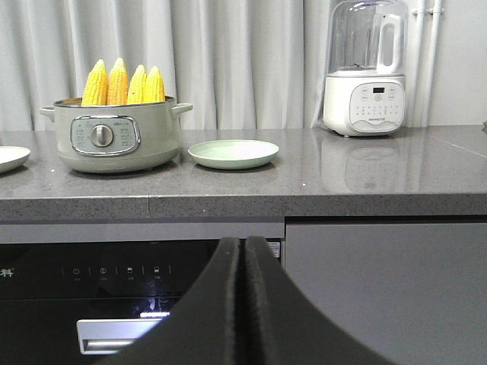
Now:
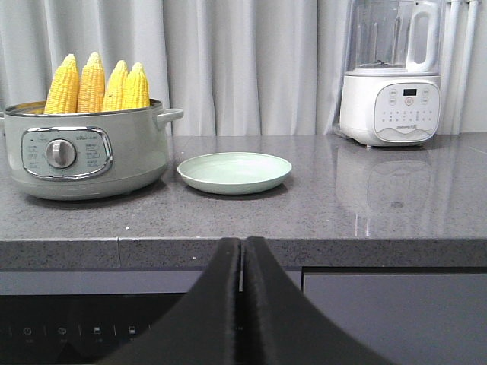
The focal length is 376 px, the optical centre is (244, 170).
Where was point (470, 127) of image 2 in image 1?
[435, 121]
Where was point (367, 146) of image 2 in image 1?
[345, 136]
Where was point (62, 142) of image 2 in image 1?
[103, 127]
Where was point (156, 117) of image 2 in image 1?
[171, 109]
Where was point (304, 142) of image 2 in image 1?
[293, 134]
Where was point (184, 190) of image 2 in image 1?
[193, 167]
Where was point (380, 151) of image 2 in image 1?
[356, 140]
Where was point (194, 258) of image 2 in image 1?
[204, 210]
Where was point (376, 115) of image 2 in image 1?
[351, 109]
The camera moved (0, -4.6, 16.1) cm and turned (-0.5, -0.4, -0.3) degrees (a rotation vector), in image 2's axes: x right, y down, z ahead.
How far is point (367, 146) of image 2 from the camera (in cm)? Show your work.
Same point in image 1: (345, 136)
Lens distortion: small
With the camera's turn undone = (345, 136) rotated by (0.5, 0.4, 0.3) degrees = (348, 133)
Shift in x = 348 - 367 = -19 px
Pixels from centre = 348 - 244 = 104 px
Depth = (focal length × move right - pixels from centre × move ahead) / shift = (376 × 0 - 104 × 16.1) / (-19) = (0 - 1674.4) / (-19) = -1674.4 / (-19) = 88.1 cm
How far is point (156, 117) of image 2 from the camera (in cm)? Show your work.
Same point in image 1: (171, 109)
Lens distortion: small
With the camera's turn undone = (171, 109) rotated by (0.5, 0.4, 0.3) degrees = (174, 105)
Shift in x = 174 - 156 = 18 px
Pixels from centre = 174 - 244 = -70 px
Depth = (focal length × move right - pixels from centre × move ahead) / shift = (376 × 0 - (-70) × 16.1) / 18 = (0 - (-1127)) / 18 = 1127 / 18 = 62.6 cm
